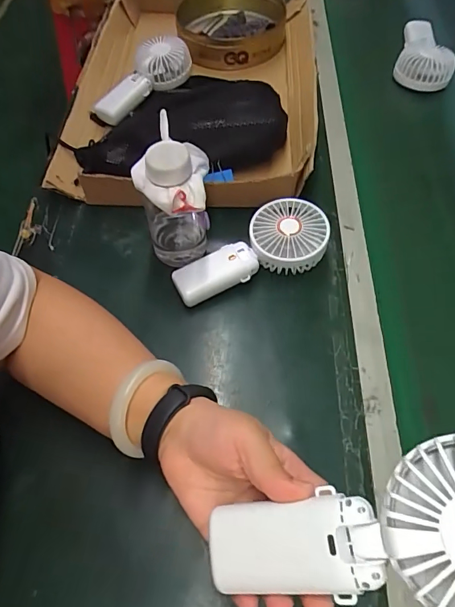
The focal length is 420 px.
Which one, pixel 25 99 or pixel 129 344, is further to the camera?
pixel 25 99

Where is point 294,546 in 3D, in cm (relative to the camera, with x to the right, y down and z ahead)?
(3.6, 13.0, 23.1)

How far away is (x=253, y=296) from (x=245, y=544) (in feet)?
0.901

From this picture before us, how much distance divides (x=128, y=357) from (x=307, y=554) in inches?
7.22

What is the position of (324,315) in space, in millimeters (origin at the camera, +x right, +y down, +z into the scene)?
(105, 12, 463)

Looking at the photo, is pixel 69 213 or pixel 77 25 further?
pixel 77 25

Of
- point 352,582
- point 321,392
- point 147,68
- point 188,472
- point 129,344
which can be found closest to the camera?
point 352,582

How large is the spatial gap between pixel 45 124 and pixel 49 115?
1.76 inches

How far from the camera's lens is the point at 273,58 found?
27.25 inches

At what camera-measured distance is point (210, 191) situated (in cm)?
50.7

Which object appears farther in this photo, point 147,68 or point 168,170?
point 147,68

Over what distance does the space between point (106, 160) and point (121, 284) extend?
0.561ft

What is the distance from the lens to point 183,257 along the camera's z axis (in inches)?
19.23

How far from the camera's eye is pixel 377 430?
41.2 centimetres

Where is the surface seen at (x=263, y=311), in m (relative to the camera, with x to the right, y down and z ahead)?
(0.039, 0.008, 0.466)

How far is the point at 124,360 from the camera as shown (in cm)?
33.0

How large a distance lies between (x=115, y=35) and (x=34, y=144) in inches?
45.19

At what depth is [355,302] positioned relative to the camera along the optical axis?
1.601 feet

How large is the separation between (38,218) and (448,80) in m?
0.664

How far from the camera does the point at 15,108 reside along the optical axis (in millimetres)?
1664

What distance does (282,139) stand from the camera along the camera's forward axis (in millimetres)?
555

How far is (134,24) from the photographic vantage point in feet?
2.370

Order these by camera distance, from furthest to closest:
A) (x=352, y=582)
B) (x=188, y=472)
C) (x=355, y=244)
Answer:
(x=355, y=244) > (x=188, y=472) > (x=352, y=582)
